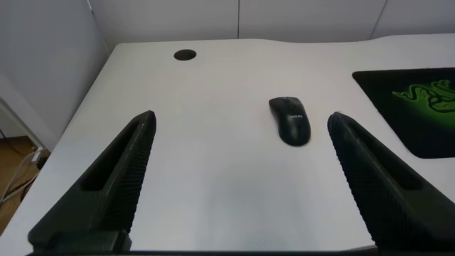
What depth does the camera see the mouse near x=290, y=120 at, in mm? 388
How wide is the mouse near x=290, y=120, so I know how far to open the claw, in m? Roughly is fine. 0.05
